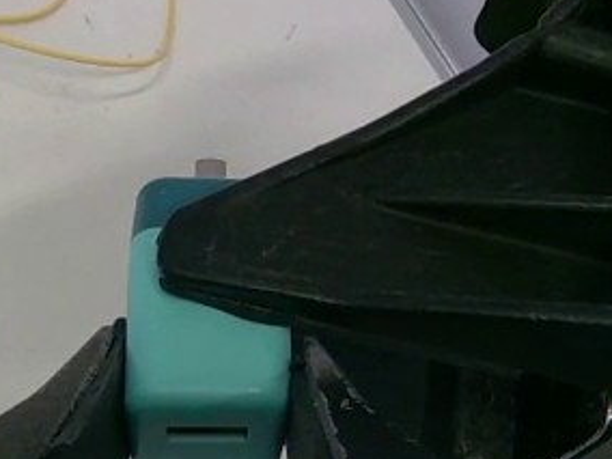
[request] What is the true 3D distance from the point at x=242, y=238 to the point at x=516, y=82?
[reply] The distance is about 0.061 metres.
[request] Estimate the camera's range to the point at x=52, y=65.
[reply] It's about 0.441 metres away.
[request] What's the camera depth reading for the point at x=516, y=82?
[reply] Maybe 0.157 metres.
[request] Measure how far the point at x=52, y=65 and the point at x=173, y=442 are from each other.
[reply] 0.352 metres or so.
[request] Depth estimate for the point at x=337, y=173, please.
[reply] Around 0.141 metres.
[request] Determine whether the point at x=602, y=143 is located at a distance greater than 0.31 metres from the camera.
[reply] no
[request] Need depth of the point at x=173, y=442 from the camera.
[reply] Roughly 0.130 metres from the viewpoint.
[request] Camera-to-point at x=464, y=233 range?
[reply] Approximately 0.139 metres.
